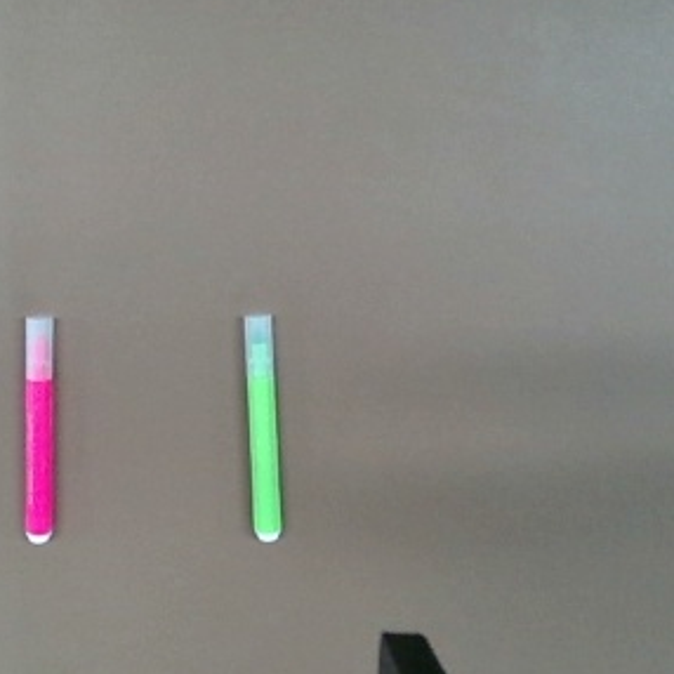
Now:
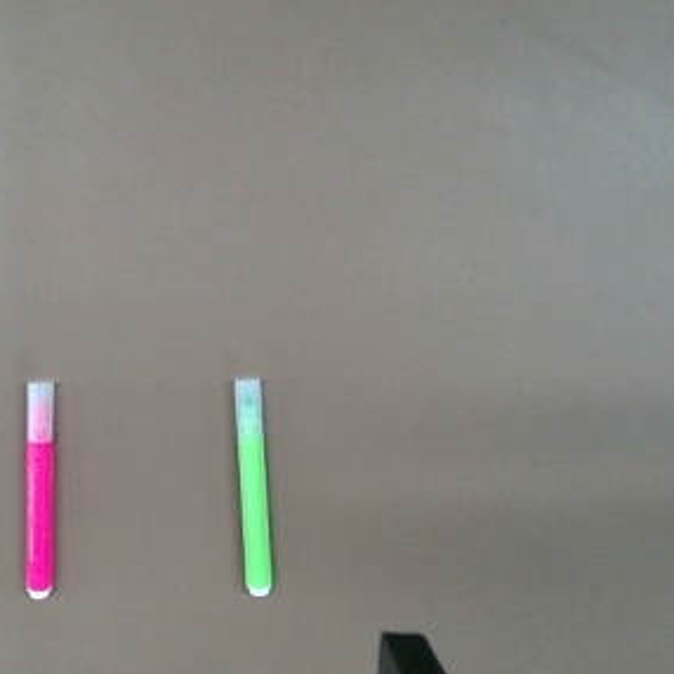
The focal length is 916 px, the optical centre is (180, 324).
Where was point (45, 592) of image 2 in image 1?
[45, 537]
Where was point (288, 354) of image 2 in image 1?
[301, 289]
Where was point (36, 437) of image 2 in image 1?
[35, 375]
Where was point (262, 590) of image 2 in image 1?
[271, 535]
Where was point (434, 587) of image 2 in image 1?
[450, 534]
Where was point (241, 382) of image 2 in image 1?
[251, 319]
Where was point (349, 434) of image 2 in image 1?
[365, 374]
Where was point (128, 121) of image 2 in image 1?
[132, 38]
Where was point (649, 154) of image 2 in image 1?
out of view
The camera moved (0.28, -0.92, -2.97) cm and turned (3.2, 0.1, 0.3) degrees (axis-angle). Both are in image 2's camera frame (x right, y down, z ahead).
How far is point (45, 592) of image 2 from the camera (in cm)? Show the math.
Same point in image 1: (45, 537)
Lens distortion: small
Without the rotation = (45, 537) rotated by (-3.2, -0.1, -0.3) degrees = (43, 592)
Shift in x = 43 - 45 = -2 px, too small to triangulate
Depth ~ 55.8 cm
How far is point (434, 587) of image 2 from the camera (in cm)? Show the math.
Same point in image 1: (450, 534)
Lens distortion: small
Without the rotation = (450, 534) rotated by (-3.2, -0.1, -0.3) degrees = (453, 587)
Shift in x = 453 - 434 = 19 px
Pixels from centre = 453 - 180 = 273 px
Depth = (focal length * move right - pixels from centre * move ahead) / shift = (916 * 0.28 - 273 * (-2.97)) / 19 = (256.48 - (-810.81)) / 19 = 1067.29 / 19 = 56.2 cm
